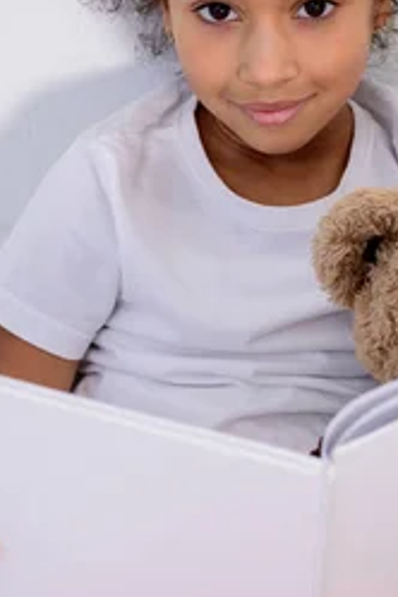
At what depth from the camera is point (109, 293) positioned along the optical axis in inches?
47.1

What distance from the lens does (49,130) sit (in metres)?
1.39

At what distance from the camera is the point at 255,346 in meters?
1.19

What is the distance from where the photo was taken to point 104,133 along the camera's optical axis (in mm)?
1220

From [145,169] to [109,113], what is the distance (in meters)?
0.18

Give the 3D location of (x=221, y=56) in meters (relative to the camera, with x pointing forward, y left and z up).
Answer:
(1.11, -0.02, 0.17)

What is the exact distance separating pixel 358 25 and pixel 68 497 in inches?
16.9

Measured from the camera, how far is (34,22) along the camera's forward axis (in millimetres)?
1355

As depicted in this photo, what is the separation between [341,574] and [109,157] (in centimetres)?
44

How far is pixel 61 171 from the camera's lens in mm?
1208

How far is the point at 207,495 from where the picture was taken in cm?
84

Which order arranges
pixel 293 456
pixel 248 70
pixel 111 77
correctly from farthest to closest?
1. pixel 111 77
2. pixel 248 70
3. pixel 293 456

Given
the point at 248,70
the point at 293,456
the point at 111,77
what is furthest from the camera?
the point at 111,77

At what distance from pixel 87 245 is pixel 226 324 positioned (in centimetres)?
12

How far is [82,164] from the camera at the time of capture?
1200mm

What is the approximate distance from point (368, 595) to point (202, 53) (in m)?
0.41

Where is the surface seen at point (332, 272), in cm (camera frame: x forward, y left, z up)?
(103, -9, 2)

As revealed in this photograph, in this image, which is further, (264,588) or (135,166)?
(135,166)

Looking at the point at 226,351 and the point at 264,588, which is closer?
the point at 264,588

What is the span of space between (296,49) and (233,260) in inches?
7.0

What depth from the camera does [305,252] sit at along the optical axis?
1.19 metres

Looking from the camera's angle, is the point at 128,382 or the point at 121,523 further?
the point at 128,382

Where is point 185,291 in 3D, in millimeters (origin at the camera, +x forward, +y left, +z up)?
(1178, 10, 5)
